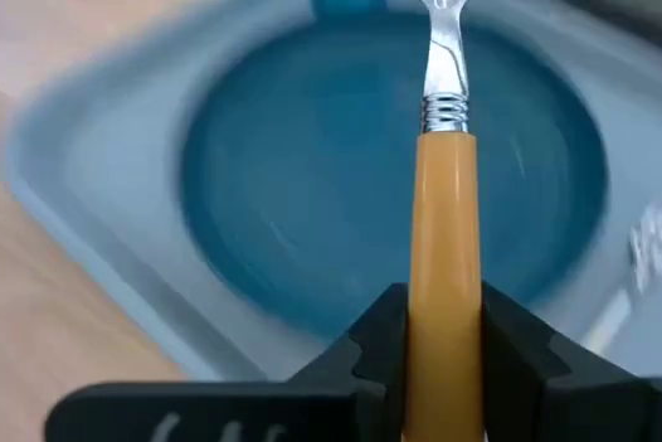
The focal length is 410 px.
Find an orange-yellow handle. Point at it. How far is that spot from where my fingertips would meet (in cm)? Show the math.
Where the fingertips would meet: pixel (429, 297), depth ~ 10.9 cm
Orange-yellow handle: pixel (443, 428), depth ~ 8.0 cm
Forward = object depth - fingertip depth = 8.0 - 10.9 = -2.9 cm
Right of the fingertips ~ 0.0 cm
Down from the fingertips ~ 2.1 cm
Straight-line distance = sqrt(forward**2 + right**2 + down**2) = sqrt((-2.9)**2 + 0.0**2 + 2.1**2) = 3.6 cm
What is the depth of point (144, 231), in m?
0.244
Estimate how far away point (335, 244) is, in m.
0.245
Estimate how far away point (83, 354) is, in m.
0.208
